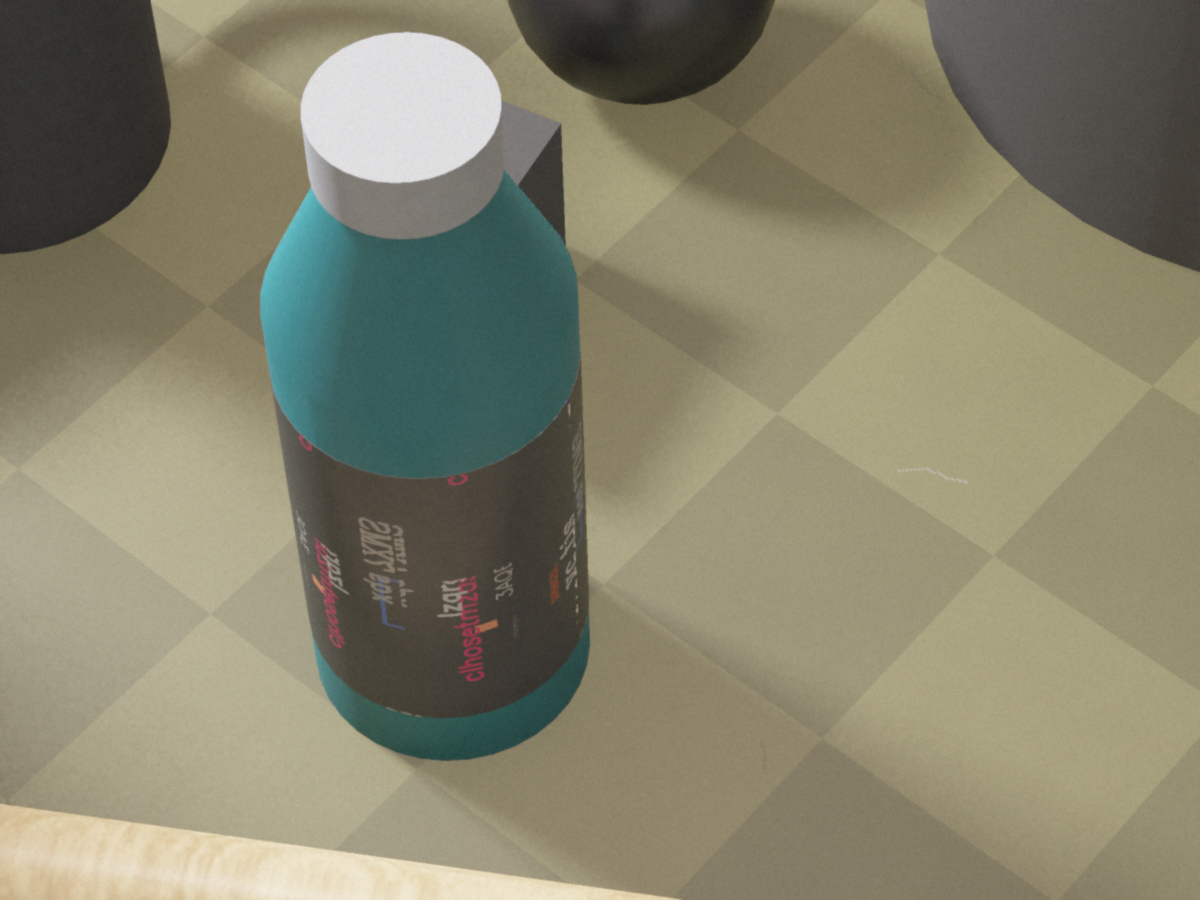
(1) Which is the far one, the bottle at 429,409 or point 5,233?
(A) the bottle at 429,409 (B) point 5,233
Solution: (B) point 5,233
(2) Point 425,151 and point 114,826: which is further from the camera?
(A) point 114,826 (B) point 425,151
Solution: (A) point 114,826
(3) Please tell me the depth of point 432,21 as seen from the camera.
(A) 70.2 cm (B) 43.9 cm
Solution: (A) 70.2 cm
